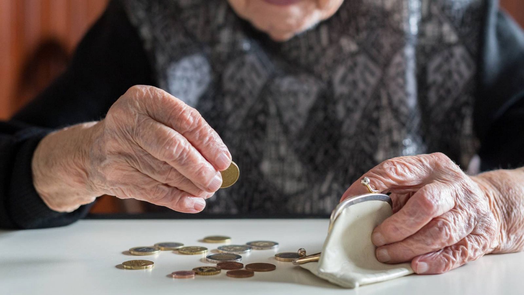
Operator: The length of the copper coin near (x=260, y=267) is what? Use a full sentence.
Robot: From one end to the other, the copper coin near (x=260, y=267) is roughly 0.021 m.
Operator: How long would the silver coin near (x=224, y=258) be if I held it up to a ruler? Use a full sentence.
Robot: The longest measurement of the silver coin near (x=224, y=258) is around 0.026 m.
Operator: Camera-to-sleeve cuff near (x=27, y=193) range? Use a full sentence.
Robot: The distance from the camera to the sleeve cuff near (x=27, y=193) comes out to 0.661 m.
